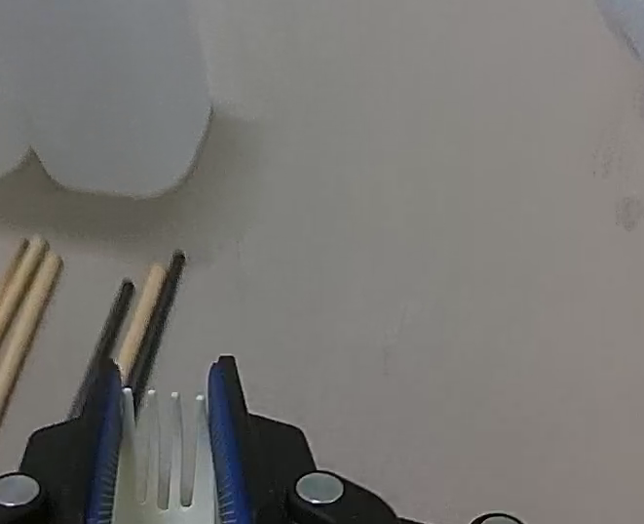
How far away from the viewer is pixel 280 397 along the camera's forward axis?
175mm

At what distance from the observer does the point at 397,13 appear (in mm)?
280

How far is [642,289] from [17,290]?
0.732 feet

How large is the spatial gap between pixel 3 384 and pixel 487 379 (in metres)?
0.154

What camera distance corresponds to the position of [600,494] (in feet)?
0.503

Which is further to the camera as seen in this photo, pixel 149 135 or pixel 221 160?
pixel 221 160

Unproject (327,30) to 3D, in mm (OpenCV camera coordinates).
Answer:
(6, -110, 274)

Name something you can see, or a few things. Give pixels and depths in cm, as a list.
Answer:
- holder [18,17]: 14.1 cm
- counter [457,241]: 20.4 cm
- white plastic fork [165,495]: 11.4 cm

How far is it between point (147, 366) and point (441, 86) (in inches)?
6.54

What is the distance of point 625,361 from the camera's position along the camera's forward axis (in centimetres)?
17.6

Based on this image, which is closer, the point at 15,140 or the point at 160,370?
the point at 160,370

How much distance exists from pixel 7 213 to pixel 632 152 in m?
0.261

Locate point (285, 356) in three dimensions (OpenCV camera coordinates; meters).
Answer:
(-0.010, 0.029, 0.183)

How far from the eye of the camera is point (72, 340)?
0.186 m

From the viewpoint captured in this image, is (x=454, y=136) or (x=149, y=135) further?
(x=454, y=136)

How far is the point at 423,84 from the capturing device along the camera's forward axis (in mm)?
249

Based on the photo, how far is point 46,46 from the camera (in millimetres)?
152

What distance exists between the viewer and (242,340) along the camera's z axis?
18.6 cm
